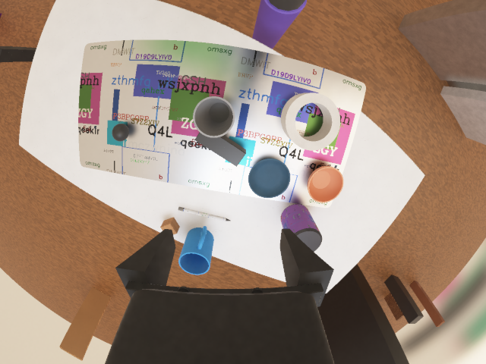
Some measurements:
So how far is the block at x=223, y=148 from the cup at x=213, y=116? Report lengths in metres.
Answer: Approx. 0.070 meters
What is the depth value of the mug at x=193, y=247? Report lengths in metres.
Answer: Approx. 0.459 meters
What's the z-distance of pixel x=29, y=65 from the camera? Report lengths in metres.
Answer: Approx. 0.974 meters
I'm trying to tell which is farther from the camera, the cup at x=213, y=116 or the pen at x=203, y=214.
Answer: The pen
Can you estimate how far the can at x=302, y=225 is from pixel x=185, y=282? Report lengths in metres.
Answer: Approx. 1.772 meters
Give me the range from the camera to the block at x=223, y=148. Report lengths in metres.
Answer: Approx. 0.416 meters
